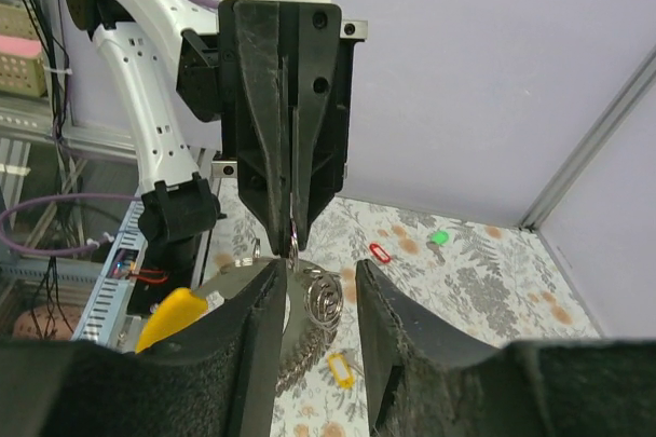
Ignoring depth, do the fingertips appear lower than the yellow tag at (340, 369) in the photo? No.
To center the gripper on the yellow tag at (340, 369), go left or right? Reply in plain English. The answer is right.
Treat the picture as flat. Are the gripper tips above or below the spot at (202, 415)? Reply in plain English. The gripper tips appear above the spot at (202, 415) in the picture.
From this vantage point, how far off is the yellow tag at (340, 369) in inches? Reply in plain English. Depth: 21.9 inches.
